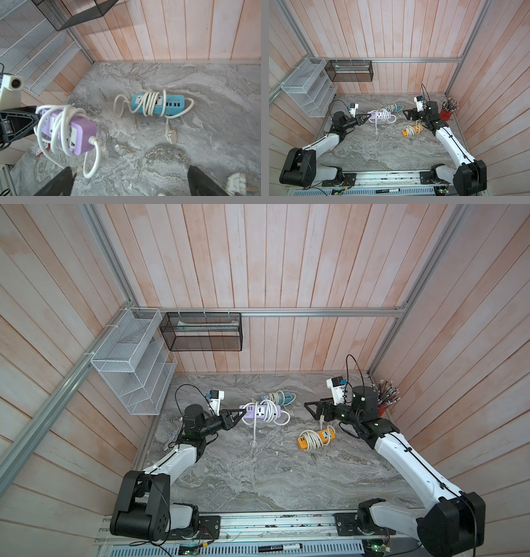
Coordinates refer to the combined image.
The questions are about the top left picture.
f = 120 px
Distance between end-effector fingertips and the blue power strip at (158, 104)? Distance from the claw tips to the blue power strip at (158, 104) is estimated at 27.8 centimetres.
